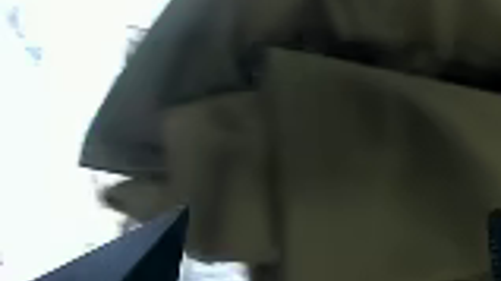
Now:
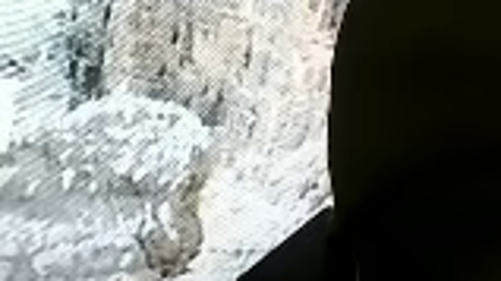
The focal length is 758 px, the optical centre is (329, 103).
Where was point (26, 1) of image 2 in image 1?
out of view
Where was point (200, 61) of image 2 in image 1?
out of view
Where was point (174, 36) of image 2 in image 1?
out of view
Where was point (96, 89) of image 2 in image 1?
out of view
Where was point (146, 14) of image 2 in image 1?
out of view
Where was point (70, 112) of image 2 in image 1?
out of view
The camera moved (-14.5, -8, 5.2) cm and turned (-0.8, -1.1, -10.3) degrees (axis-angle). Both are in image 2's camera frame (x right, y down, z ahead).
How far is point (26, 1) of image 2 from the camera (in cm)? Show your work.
Match in image 1: out of view, so can't triangulate
Estimated depth ~ 26.1 cm
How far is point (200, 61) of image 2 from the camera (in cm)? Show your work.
Match in image 1: out of view, so can't triangulate
Estimated depth ~ 28.0 cm
